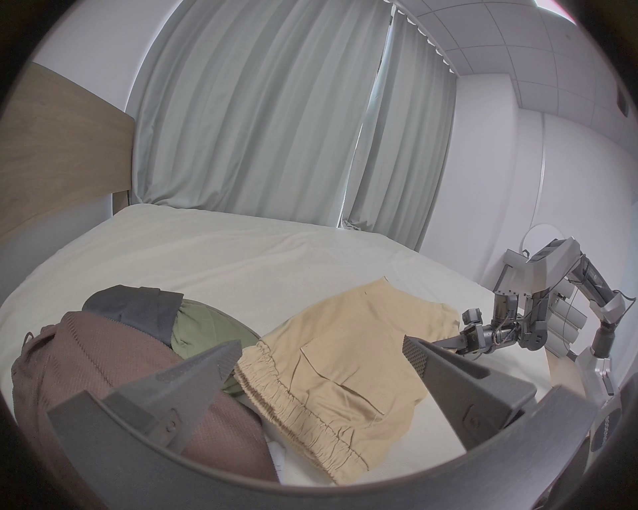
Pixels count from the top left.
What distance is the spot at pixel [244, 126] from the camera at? 80.5 centimeters
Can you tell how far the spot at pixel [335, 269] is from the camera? 54.8 centimeters
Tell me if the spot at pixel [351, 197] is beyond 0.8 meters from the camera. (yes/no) yes
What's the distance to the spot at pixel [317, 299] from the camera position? 36.4 centimeters
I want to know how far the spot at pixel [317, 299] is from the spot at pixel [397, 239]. 171.4 centimeters
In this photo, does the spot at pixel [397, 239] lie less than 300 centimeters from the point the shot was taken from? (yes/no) yes
